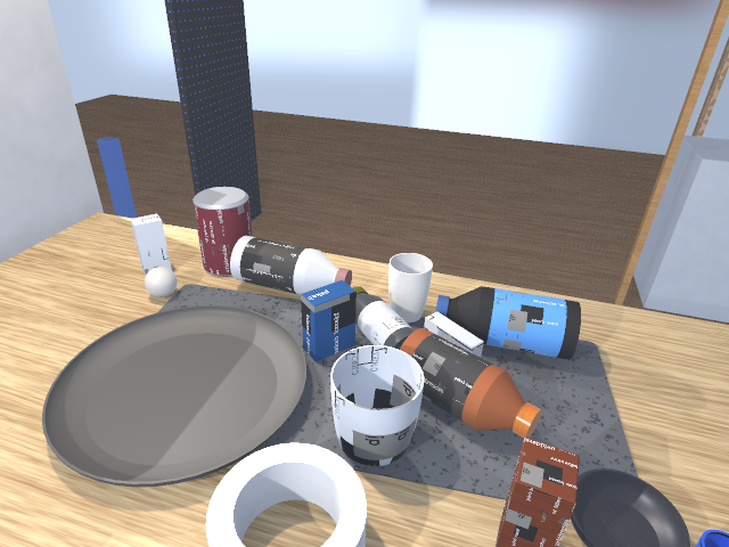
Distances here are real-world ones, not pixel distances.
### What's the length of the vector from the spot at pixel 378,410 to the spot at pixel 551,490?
approximately 13.6 cm

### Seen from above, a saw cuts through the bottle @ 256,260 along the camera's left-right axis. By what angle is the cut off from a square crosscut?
approximately 71°

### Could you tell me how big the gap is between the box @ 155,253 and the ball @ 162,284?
approximately 3.5 cm

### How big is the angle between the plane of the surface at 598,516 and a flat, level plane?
approximately 0°

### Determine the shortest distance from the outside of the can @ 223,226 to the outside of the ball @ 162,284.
approximately 5.2 cm

